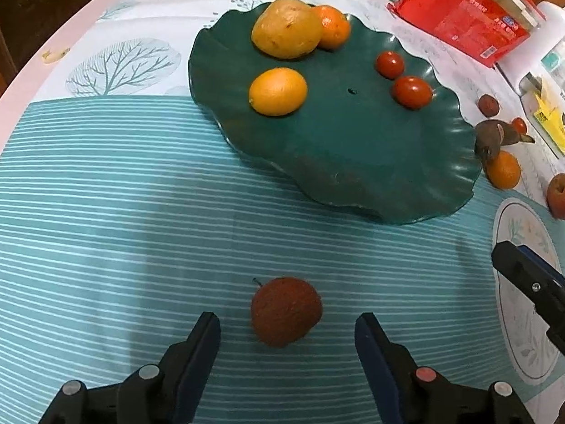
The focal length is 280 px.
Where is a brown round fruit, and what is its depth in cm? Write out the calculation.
Location: (286, 305)
Opposite edges: (252, 326), (317, 293)
Span in pixels = sqrt((317 - 252)**2 + (326 - 293)**2) = 73 px
True span ~ 3.1 cm
Distance = focal length * true span / span in pixels = 280 * 3.1 / 73 = 11.9 cm
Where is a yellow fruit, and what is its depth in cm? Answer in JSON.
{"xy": [276, 92], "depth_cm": 14.5}
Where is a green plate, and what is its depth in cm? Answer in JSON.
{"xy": [354, 149], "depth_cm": 17.6}
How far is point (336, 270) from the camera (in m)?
0.149
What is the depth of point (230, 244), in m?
0.140
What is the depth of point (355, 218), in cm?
16.3
